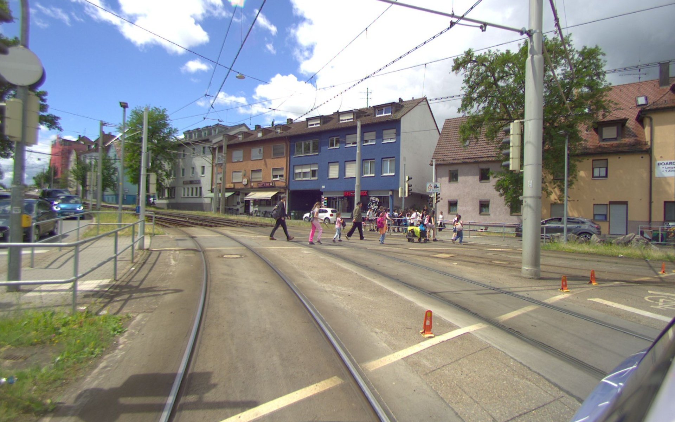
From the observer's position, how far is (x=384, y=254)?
10.6 meters

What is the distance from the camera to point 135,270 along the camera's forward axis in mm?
7271

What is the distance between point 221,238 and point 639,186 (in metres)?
26.6

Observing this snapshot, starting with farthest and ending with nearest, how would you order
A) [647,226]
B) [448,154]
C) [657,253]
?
[448,154], [647,226], [657,253]

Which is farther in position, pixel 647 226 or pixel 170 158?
pixel 170 158

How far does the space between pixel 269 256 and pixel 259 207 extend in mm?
36280

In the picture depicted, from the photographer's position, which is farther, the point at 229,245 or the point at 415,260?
the point at 229,245

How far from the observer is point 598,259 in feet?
37.6

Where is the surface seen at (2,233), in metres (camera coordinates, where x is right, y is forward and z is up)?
(-10.10, 10.67, -0.77)

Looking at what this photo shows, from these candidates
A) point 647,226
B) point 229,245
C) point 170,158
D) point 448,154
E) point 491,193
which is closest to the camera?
point 229,245

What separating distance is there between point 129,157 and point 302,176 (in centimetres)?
2789

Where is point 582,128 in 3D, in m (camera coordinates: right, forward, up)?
(15.73, 21.97, 4.77)

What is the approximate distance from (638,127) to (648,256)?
17077 millimetres

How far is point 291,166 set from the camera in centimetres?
4152

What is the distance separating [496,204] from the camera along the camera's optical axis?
28.2m

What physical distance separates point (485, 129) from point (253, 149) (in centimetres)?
2965

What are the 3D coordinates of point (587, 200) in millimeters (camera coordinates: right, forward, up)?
(18036, 24762, 406)

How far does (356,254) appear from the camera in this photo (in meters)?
10.4

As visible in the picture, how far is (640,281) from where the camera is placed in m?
7.43

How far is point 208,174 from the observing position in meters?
51.2

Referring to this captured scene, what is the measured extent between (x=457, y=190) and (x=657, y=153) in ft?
42.3

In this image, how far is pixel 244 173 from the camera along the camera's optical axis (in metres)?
45.5

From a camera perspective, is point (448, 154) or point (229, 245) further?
point (448, 154)
